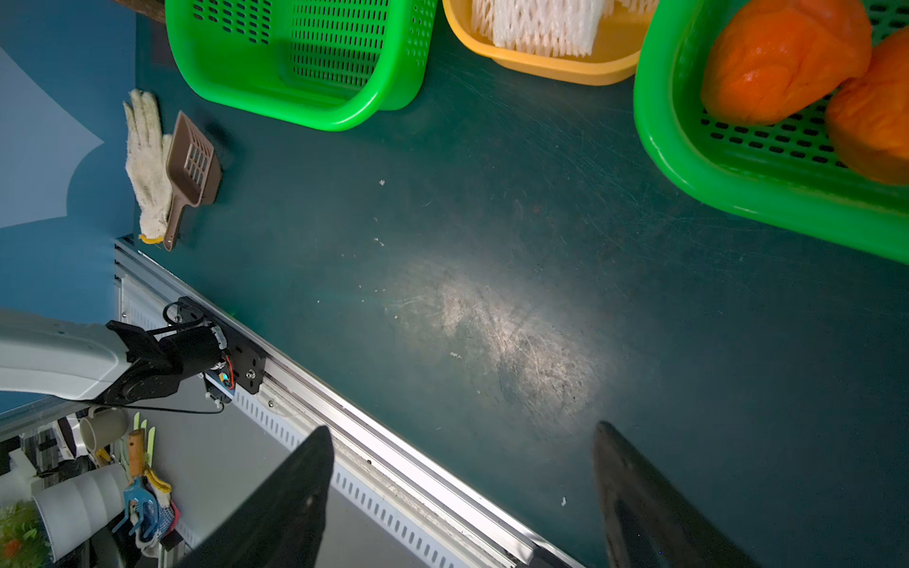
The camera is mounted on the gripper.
Question: Are the jaws nearer the orange at (x=790, y=48) or the perforated green plastic basket at (x=314, y=64)?
Answer: orange

